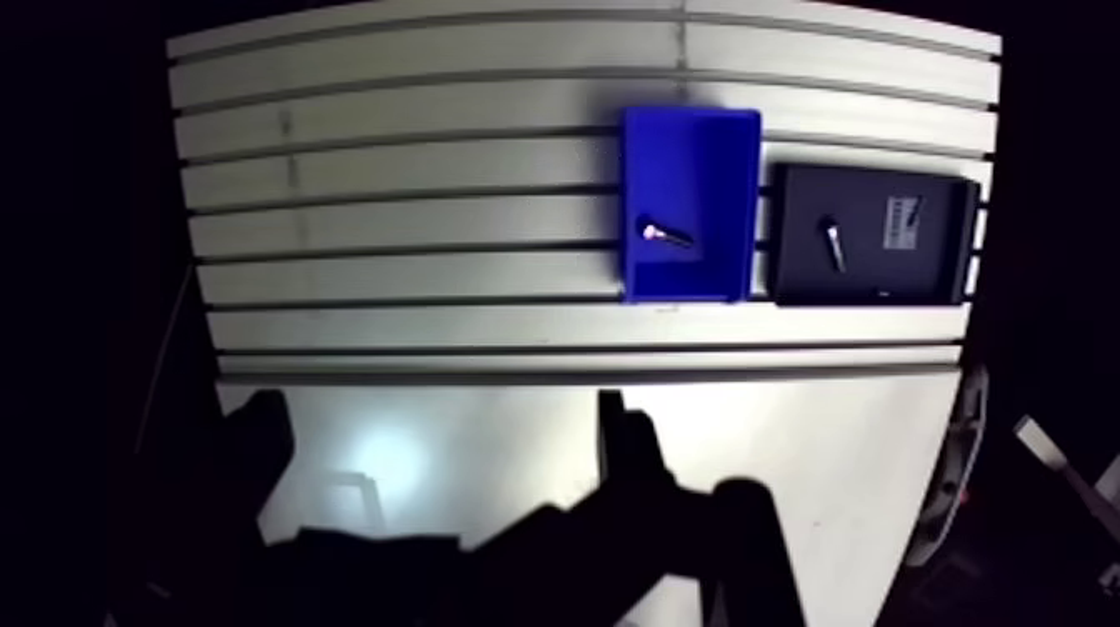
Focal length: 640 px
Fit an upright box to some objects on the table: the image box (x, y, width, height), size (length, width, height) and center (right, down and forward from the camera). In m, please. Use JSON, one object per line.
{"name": "blue plastic tray", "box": [620, 107, 142, 195], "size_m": [0.163, 0.106, 0.075], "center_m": [0.100, -0.086, 0.505]}
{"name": "black plastic tray", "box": [768, 163, 210, 142], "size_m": [0.216, 0.131, 0.027], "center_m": [0.290, -0.068, 0.535]}

